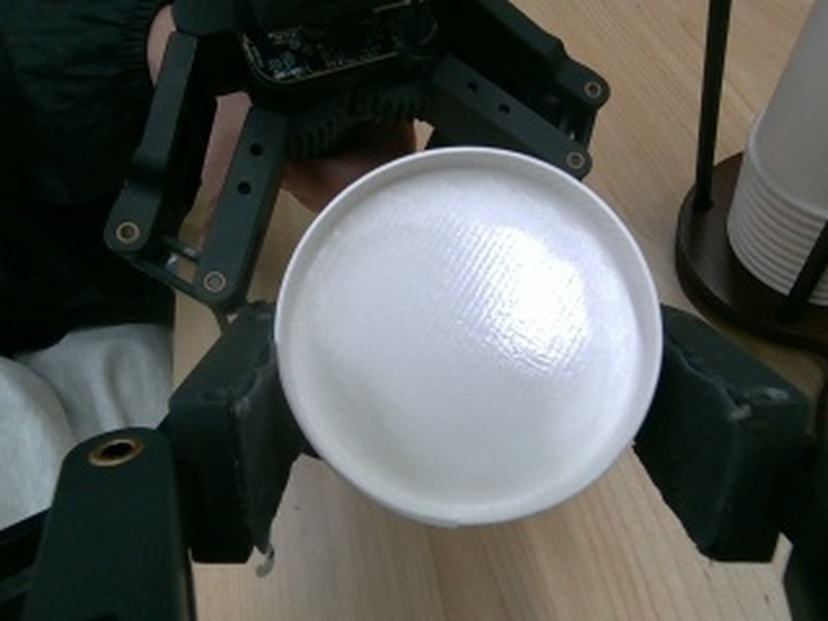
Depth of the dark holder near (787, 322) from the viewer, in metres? 0.217 metres
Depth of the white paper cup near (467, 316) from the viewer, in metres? 0.084 metres
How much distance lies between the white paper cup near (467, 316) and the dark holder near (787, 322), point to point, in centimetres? 19.1 centimetres
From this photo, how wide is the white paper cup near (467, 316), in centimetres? 5.5 centimetres
